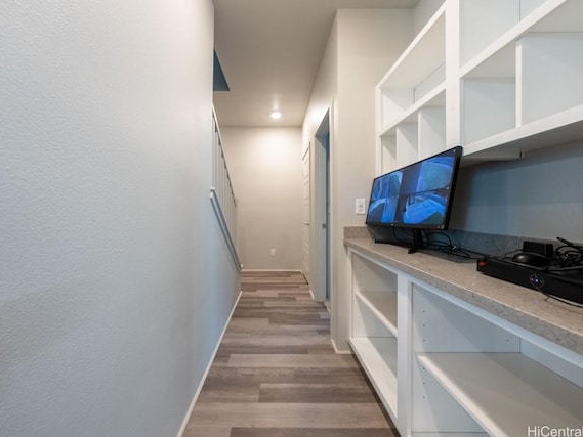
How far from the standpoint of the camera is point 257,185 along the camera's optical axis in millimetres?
4998

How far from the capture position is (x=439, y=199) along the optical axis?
129cm

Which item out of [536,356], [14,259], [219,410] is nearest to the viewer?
[14,259]

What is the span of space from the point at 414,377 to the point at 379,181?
4.14ft

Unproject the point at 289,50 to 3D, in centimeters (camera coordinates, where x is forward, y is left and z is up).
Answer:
(267, 3, 165)

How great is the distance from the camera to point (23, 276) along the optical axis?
49 centimetres

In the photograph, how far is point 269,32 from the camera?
2397mm

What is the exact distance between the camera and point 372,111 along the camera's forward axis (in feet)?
6.92

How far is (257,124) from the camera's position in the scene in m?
4.85

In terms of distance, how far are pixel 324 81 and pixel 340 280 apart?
1.94 m

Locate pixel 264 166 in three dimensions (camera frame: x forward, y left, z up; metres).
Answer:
(5.00, 0.50, 0.97)

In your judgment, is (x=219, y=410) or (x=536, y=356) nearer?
(x=536, y=356)

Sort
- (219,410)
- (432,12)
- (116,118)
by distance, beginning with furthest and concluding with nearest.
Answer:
(432,12) → (219,410) → (116,118)

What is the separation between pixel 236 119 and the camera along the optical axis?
455cm

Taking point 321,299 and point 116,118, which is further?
point 321,299

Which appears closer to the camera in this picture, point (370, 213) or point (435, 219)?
point (435, 219)

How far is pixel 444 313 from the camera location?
3.66 feet

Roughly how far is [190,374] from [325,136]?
9.30ft

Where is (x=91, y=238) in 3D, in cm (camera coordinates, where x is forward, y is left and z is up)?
(67, 50, -5)

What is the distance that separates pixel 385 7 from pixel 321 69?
878 mm

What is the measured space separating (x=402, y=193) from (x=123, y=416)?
162 centimetres

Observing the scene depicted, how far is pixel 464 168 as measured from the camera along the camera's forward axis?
1.52 metres

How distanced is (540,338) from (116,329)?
1.05 meters
